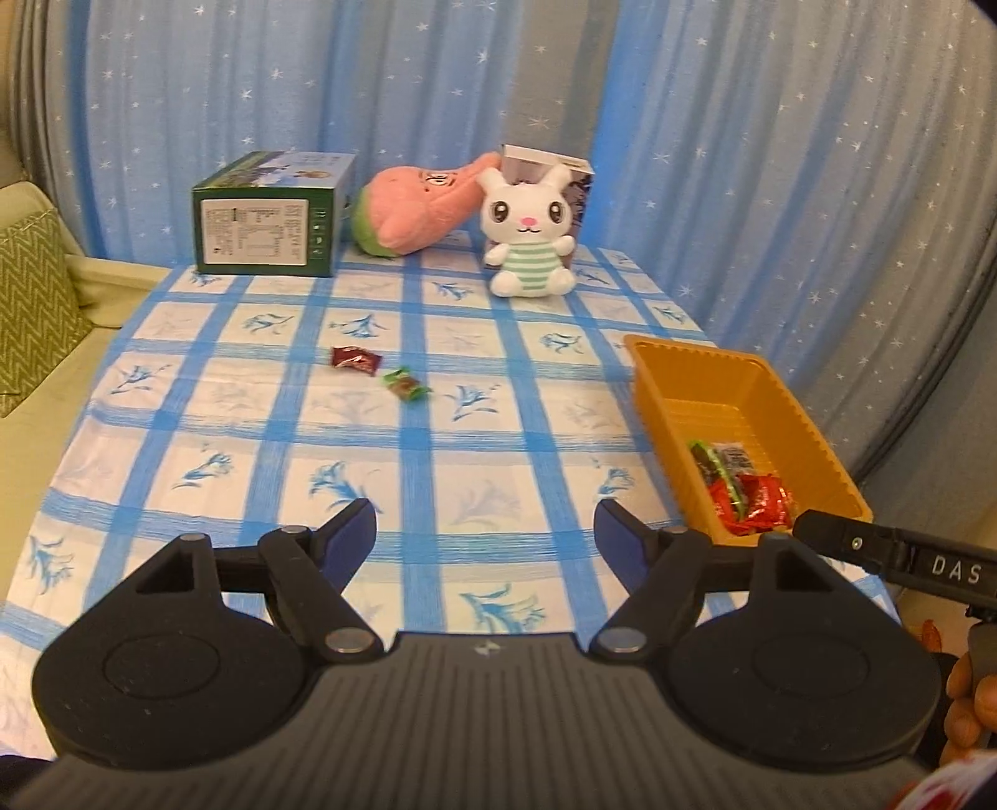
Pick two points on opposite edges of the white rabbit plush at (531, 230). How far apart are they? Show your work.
Physical span: about 11.7 cm
Edges: (485, 234), (569, 228)
Span in the image = sqrt((569 - 485)^2 + (234 - 228)^2) = 84 px
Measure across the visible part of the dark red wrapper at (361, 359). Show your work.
Physical span: about 5.2 cm
Edges: (331, 353), (379, 364)
Span in the image = sqrt((379 - 331)^2 + (364 - 353)^2) = 49 px
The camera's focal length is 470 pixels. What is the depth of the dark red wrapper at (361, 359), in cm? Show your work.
Distance = focal length * physical span / span in the image = 470 * 5.2 / 49 = 49.9 cm
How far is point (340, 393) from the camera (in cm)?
44.0
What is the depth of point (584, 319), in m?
0.639
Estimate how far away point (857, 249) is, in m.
0.812
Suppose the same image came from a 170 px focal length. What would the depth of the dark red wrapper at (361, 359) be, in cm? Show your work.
Distance = focal length * physical span / span in the image = 170 * 5.2 / 49 = 18.0 cm
